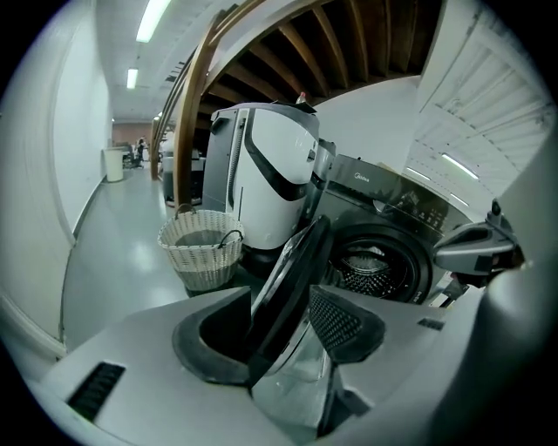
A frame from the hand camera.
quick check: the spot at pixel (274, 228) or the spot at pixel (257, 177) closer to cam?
the spot at pixel (257, 177)

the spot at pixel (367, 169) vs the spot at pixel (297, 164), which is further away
the spot at pixel (297, 164)

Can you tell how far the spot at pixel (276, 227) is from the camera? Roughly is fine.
~77 cm

